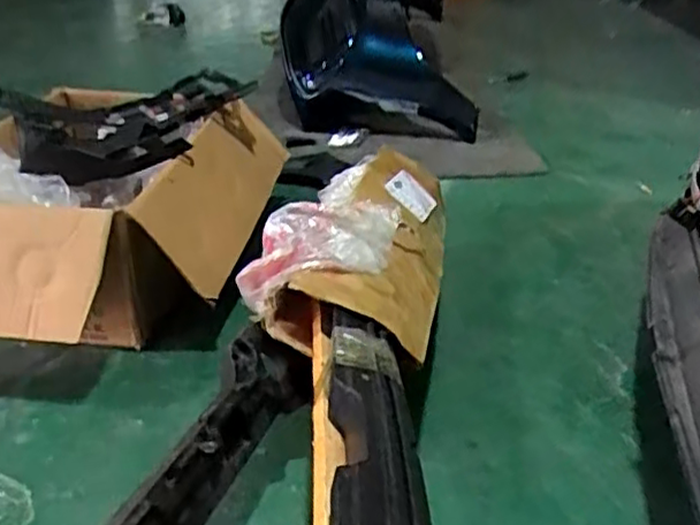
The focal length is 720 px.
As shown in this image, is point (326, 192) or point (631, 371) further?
point (326, 192)

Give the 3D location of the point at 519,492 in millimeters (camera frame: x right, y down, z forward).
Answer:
(235, 318, 995)

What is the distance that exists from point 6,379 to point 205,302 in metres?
0.39

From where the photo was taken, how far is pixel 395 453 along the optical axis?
2.258 feet

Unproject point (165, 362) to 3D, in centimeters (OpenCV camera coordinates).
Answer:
(-32.8, 17.7, 127.3)

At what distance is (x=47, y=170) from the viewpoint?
142.1 centimetres

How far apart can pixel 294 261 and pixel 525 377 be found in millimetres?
451

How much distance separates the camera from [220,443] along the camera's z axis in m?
0.86

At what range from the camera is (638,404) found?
1.19 meters

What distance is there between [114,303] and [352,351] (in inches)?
22.96

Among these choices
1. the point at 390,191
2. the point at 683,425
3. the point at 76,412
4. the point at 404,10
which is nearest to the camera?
the point at 683,425

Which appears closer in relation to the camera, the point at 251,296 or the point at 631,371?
the point at 251,296

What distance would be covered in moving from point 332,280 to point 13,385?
669 millimetres

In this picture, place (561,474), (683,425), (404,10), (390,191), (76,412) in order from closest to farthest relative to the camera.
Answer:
(683,425), (561,474), (76,412), (390,191), (404,10)

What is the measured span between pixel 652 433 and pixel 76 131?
1391 mm

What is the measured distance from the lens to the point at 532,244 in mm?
1582

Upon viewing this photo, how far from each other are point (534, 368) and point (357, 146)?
109.3 centimetres

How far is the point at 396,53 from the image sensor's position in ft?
8.37

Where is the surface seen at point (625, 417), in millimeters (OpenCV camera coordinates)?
(443, 249, 1154)

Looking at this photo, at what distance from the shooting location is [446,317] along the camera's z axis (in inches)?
52.87

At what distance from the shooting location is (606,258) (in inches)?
58.99

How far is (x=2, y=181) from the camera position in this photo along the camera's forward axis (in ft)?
4.38

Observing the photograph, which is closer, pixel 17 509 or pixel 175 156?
pixel 17 509
